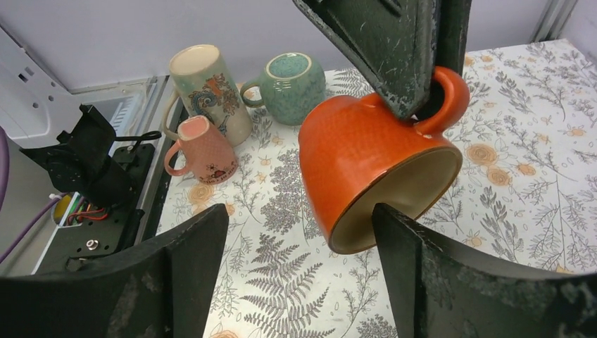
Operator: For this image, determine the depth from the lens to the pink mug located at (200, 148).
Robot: 40.4 centimetres
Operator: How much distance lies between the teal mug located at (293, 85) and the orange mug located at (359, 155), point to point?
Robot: 36.2 centimetres
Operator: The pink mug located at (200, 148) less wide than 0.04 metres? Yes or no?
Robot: no
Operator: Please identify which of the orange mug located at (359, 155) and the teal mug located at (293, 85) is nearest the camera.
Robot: the orange mug
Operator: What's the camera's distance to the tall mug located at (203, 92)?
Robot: 41.5 centimetres
